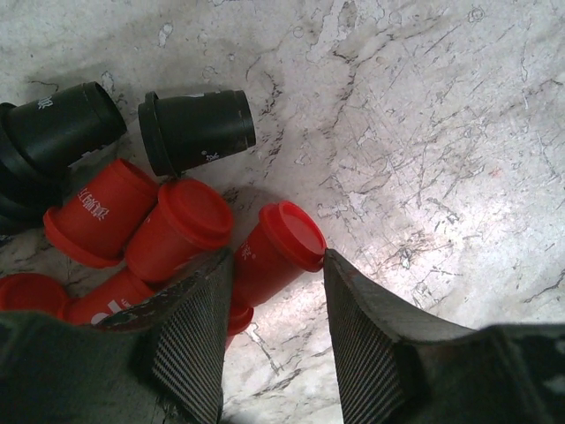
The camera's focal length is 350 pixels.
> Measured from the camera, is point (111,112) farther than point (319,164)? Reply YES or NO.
NO
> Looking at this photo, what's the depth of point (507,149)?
around 6.3 inches
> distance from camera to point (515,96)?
around 6.1 inches
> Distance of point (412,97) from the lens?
around 6.2 inches
